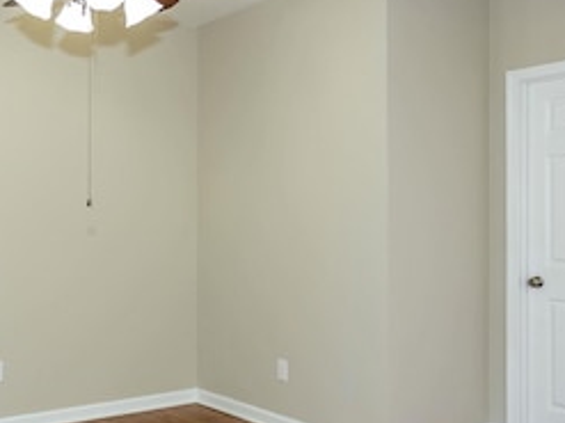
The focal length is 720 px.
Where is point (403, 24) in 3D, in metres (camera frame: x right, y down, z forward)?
(0.61, -1.00, 4.10)

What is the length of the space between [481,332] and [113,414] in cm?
237

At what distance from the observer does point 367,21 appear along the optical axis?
4098 mm

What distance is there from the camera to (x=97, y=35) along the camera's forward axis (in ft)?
15.4

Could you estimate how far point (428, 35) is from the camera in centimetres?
425

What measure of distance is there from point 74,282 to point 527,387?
9.14 feet

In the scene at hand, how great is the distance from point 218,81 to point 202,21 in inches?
17.1

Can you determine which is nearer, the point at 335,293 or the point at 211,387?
the point at 335,293

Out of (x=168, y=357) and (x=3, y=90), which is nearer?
(x=3, y=90)

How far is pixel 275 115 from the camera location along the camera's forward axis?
465 cm

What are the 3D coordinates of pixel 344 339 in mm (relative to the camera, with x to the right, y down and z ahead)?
(322, 729, 4219)

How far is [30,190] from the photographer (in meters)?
4.35

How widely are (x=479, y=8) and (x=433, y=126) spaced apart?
32.6 inches

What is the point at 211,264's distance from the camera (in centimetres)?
513

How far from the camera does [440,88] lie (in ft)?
14.2

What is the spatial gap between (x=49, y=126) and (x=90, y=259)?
2.99 ft

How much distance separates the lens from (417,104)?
4.18 metres

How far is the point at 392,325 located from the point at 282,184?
1.14 metres

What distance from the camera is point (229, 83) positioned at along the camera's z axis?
499 centimetres

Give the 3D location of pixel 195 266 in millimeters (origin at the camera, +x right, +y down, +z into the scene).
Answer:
(-651, 401, 5234)
